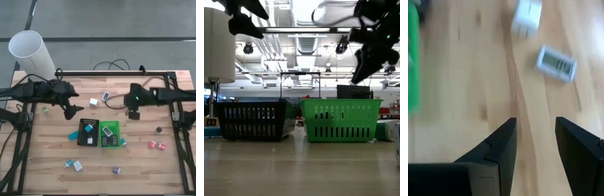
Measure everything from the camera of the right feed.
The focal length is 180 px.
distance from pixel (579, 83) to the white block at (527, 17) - 130 millimeters.
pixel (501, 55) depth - 261 millimeters.
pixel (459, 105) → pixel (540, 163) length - 129 millimeters.
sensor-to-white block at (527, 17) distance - 255 millimeters.
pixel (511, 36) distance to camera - 273 millimeters.
